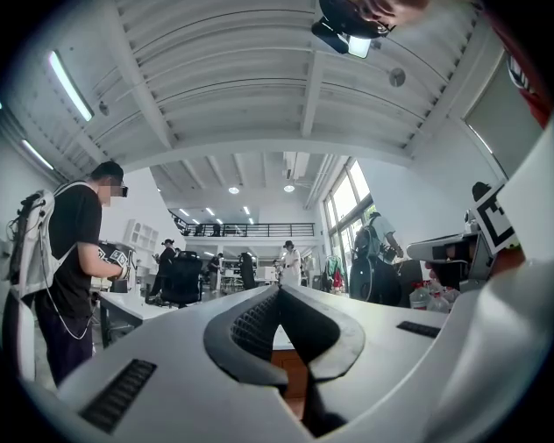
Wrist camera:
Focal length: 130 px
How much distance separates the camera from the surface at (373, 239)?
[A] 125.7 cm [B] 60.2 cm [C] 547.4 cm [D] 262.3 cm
A

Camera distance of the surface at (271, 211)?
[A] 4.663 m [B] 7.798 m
B

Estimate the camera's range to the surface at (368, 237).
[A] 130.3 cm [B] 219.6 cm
A

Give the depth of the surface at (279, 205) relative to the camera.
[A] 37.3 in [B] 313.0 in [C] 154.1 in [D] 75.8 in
B

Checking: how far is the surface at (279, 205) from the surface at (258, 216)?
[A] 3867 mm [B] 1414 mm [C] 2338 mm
B

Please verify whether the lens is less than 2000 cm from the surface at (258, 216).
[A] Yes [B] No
A

